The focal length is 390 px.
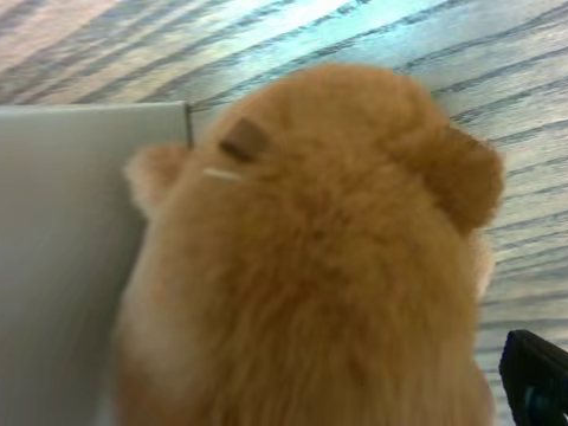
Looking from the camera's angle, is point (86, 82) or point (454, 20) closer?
point (454, 20)

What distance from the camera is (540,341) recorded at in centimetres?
7.8

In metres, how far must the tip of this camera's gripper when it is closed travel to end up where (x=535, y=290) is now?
0.080

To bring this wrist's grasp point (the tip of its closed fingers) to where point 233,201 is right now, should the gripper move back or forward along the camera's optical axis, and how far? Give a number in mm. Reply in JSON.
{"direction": "back", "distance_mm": 28}

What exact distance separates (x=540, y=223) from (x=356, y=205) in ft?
0.277

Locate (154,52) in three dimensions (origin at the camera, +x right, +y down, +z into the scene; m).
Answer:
(-0.039, -0.049, 0.119)

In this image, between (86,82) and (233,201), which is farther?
(86,82)

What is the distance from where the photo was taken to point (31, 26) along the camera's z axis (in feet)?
0.404

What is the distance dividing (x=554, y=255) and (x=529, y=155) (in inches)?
1.34

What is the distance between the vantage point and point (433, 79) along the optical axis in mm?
108

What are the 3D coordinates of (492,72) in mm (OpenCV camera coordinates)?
(60, -40, 104)

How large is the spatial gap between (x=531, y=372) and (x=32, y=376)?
9.6 centimetres

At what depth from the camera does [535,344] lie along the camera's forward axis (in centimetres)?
7.6

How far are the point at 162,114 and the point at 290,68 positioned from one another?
1.54 inches

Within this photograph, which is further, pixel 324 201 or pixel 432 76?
pixel 432 76

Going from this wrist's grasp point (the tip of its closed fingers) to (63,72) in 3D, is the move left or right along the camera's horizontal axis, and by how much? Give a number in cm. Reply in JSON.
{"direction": "left", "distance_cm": 7.6}

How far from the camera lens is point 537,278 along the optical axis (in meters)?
0.119

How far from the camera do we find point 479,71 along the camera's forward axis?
4.13 inches

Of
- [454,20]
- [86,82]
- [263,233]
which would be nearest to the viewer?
[263,233]

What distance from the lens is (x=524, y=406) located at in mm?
80

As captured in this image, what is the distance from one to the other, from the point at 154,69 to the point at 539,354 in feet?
0.413

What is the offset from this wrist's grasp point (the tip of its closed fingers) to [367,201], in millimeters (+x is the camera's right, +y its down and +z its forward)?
(7, -36, -31)

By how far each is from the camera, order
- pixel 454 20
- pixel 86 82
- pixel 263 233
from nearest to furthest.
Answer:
pixel 263 233, pixel 454 20, pixel 86 82

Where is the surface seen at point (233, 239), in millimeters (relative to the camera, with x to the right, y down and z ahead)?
(-8, 4, 64)

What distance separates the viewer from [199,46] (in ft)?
0.381

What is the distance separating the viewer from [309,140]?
70mm

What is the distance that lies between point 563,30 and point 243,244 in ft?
0.348
